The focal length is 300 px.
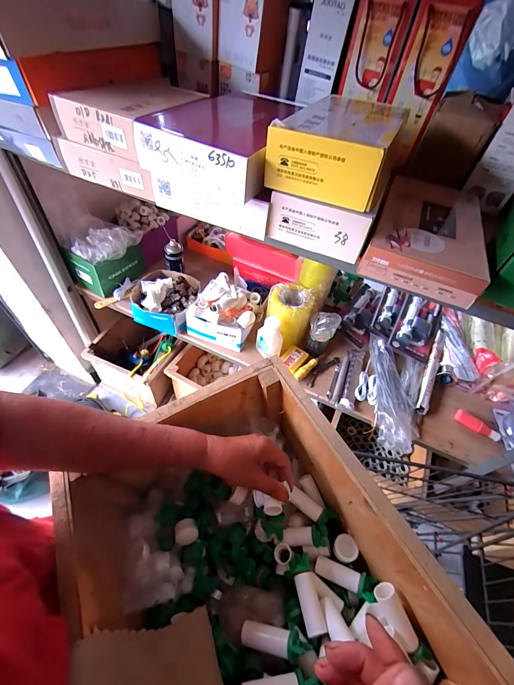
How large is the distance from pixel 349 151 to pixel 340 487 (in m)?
0.443

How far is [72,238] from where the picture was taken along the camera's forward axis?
3.247 feet

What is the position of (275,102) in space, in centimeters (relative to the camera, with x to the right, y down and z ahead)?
(4.6, -58.2, 72.0)

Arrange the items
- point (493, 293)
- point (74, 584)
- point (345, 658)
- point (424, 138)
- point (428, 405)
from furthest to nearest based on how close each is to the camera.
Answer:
point (428, 405) → point (424, 138) → point (493, 293) → point (74, 584) → point (345, 658)

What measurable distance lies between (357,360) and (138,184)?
79.4 centimetres

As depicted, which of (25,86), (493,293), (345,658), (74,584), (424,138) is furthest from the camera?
(424,138)

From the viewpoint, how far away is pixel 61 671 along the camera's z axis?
22.6 cm

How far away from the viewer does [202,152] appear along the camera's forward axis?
0.451 meters

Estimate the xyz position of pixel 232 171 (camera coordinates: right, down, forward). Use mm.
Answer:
(-39, -266, 462)

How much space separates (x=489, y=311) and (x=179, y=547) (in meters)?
0.621

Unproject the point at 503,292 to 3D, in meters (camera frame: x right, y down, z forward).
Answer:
(0.401, -0.081, 0.484)

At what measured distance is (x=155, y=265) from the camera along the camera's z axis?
1128mm

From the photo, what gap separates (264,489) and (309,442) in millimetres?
83

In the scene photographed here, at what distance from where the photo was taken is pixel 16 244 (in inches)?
35.69

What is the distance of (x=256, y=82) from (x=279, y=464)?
0.853 meters

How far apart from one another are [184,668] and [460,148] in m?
0.980

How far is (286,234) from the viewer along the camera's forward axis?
1.768 feet

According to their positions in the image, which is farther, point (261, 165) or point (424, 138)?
point (424, 138)

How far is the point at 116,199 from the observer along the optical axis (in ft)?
3.524

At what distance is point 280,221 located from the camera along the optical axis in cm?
52.1

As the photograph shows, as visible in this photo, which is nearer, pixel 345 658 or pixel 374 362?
pixel 345 658

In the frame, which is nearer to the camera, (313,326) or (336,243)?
(336,243)

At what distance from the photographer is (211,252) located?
1.252 m
